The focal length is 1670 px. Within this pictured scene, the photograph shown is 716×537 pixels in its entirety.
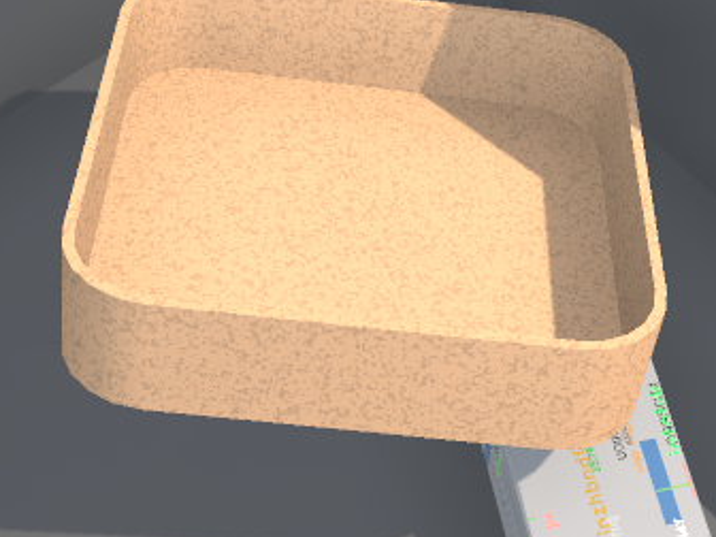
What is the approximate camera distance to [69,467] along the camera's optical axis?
19.14 inches

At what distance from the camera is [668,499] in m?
0.438

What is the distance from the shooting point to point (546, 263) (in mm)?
455

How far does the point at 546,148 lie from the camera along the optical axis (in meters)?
0.493

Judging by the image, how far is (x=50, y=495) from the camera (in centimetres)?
48.2

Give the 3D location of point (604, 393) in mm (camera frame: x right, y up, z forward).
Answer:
(59, -30, 398)

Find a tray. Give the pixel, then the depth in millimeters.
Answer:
(363, 218), 460 millimeters

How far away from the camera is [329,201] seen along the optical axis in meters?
0.464

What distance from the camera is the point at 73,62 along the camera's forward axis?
549 mm

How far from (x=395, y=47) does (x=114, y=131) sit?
0.298 ft

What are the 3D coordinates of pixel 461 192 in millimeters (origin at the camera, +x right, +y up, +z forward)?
(29, 21, 473)

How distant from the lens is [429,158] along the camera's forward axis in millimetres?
483
